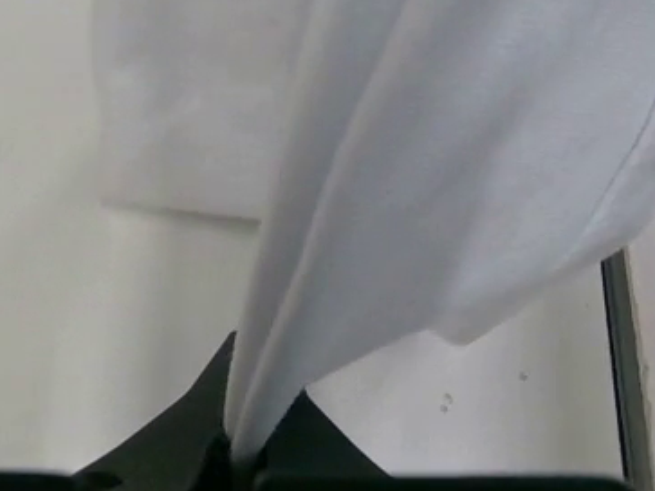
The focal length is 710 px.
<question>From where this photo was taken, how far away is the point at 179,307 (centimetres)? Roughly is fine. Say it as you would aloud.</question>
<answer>thirty-one centimetres</answer>
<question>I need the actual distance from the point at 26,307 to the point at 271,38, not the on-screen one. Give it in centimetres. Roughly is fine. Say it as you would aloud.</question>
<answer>seventeen centimetres</answer>
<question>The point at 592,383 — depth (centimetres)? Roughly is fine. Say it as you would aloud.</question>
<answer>thirty-four centimetres</answer>
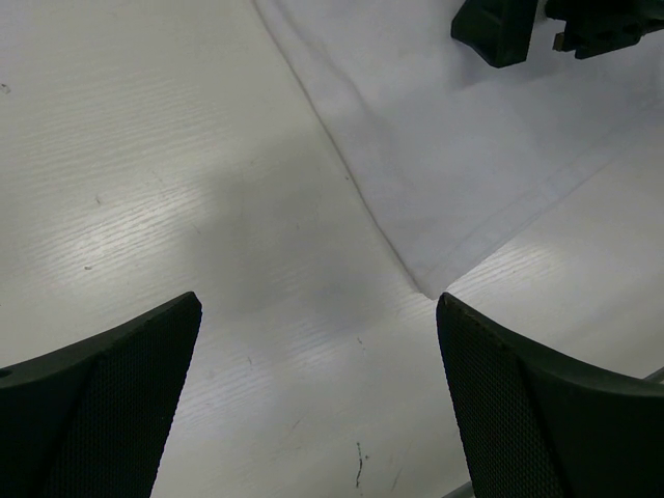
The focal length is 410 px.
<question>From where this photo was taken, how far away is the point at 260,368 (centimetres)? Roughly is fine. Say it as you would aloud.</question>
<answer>thirty centimetres</answer>
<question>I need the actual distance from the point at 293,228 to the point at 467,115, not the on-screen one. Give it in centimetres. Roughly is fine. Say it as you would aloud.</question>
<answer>sixteen centimetres</answer>
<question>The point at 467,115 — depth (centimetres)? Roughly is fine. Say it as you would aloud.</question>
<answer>thirty-two centimetres</answer>
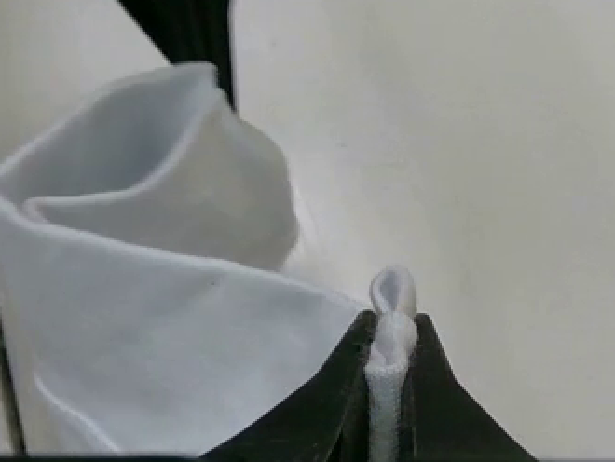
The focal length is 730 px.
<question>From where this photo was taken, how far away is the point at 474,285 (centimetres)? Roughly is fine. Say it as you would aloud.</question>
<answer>fifty-six centimetres</answer>
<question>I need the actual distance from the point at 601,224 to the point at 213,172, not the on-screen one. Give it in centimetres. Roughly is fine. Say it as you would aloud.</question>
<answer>forty-two centimetres</answer>
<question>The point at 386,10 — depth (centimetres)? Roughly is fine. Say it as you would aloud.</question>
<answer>sixty-six centimetres</answer>
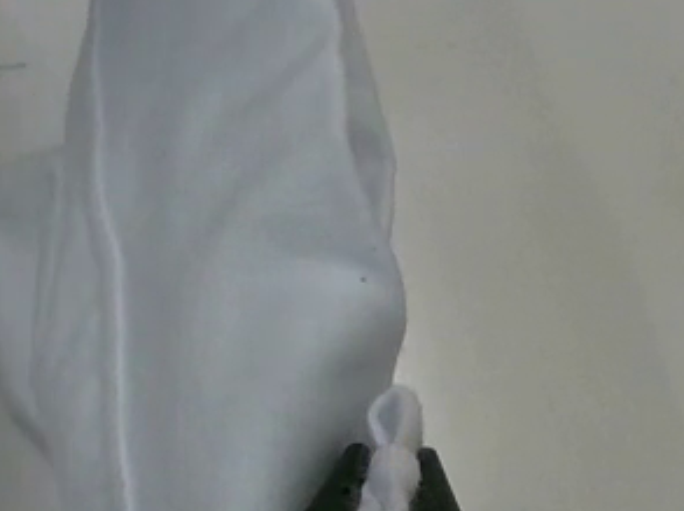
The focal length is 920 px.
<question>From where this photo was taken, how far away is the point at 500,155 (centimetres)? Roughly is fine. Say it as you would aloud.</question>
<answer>forty-seven centimetres</answer>
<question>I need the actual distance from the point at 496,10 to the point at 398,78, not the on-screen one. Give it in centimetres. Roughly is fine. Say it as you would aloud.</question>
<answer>seven centimetres</answer>
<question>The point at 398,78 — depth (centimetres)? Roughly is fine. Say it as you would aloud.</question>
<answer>forty-nine centimetres</answer>
